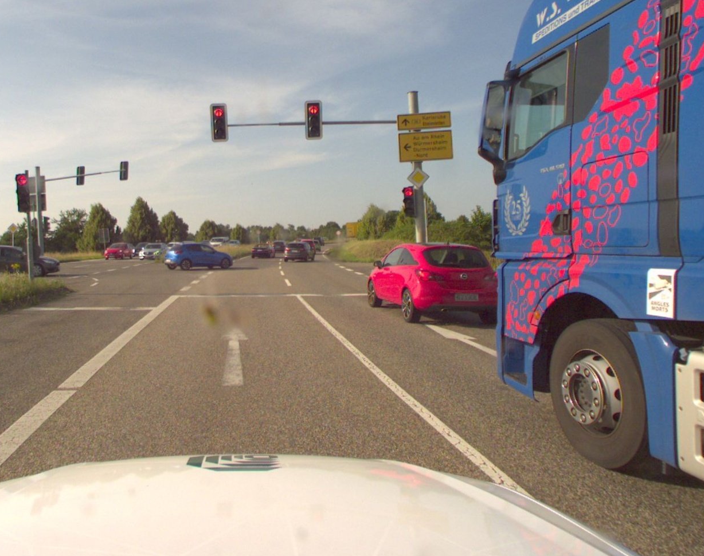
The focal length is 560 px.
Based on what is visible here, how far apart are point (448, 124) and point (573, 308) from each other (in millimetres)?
17774

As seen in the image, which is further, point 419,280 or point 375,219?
point 375,219

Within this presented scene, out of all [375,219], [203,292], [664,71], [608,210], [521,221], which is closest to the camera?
[664,71]

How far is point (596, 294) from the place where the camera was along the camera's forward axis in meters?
4.15

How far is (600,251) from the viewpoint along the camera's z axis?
413 centimetres

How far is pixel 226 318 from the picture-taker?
430 inches

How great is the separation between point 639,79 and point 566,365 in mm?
1946

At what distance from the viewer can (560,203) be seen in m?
4.50

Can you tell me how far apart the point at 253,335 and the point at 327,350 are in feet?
5.30

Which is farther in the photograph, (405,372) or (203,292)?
(203,292)

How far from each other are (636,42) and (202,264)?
2752cm

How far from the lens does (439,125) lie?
2167cm

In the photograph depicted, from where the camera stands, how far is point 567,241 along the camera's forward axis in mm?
4480

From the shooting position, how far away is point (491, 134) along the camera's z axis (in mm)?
5142

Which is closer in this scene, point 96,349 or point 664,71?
point 664,71

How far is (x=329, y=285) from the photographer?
19.3 metres

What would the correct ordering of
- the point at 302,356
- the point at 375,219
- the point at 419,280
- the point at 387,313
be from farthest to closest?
the point at 375,219
the point at 387,313
the point at 419,280
the point at 302,356

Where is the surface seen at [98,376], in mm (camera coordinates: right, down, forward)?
(-2977, 1157, 6093)

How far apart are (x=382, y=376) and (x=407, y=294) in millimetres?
4424

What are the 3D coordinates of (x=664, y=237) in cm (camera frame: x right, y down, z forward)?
(168, -24, 360)

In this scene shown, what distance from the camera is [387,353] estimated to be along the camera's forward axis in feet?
25.5

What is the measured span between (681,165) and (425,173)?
748 inches

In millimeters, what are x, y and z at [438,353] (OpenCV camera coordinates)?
(1053, 999, 8067)
